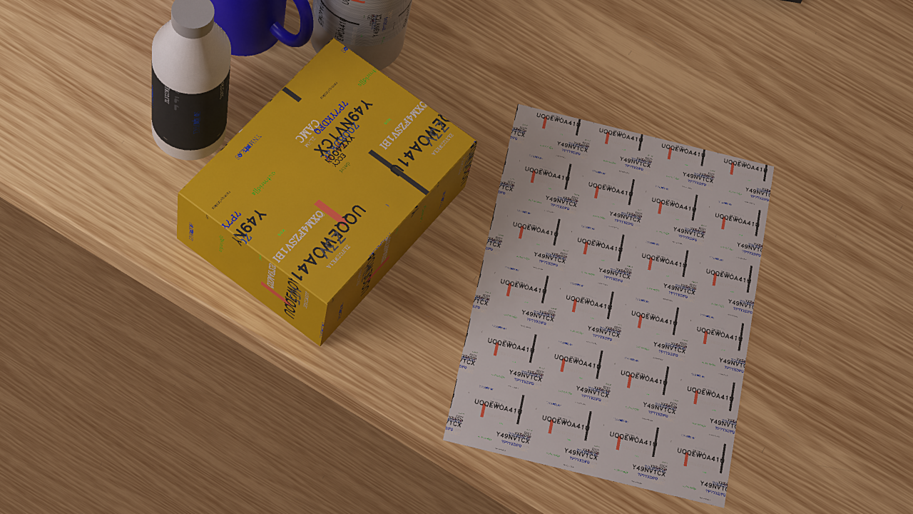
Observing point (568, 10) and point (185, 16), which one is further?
point (568, 10)

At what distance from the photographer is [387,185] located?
149.0 centimetres

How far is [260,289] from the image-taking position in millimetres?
1494

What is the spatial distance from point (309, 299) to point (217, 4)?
258mm

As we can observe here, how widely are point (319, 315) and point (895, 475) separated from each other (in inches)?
17.42

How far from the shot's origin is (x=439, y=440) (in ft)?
4.85

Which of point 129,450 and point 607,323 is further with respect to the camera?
point 129,450

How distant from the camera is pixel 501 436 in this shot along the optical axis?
148.6 cm

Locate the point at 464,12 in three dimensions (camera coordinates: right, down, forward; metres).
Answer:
(0.007, -0.198, 1.656)

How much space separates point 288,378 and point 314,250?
3.267 ft

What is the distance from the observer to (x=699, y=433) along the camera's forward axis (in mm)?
1508

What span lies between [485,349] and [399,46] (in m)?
0.26

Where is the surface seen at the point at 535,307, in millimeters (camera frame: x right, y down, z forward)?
(59, 38, 1539)

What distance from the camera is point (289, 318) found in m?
1.50

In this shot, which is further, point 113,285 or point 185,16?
point 113,285

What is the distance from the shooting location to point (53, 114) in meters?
1.56

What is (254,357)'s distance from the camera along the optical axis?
2.44m
